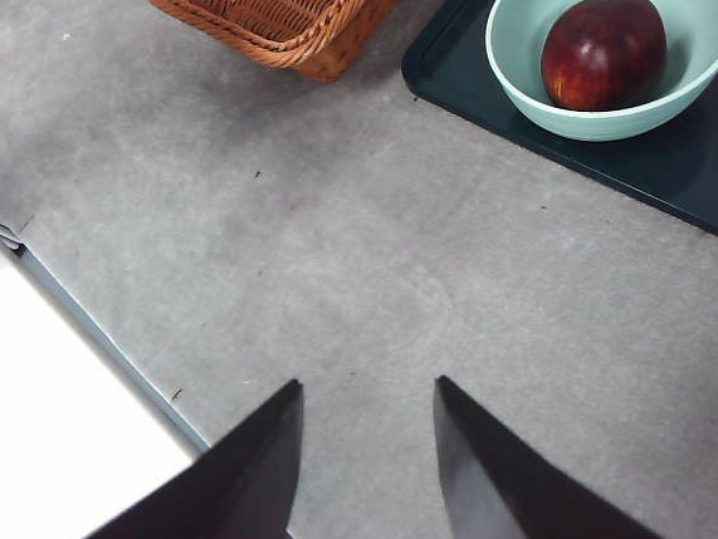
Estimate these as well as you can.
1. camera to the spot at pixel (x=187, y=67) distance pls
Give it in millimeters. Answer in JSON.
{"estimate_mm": 468}
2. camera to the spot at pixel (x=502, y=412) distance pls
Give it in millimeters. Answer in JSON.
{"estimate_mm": 289}
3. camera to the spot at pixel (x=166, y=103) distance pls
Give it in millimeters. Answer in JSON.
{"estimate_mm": 461}
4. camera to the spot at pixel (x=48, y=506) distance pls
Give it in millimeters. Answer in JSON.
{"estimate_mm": 361}
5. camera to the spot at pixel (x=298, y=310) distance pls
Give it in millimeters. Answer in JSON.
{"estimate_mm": 350}
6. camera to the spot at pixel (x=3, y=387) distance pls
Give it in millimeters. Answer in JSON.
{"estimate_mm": 411}
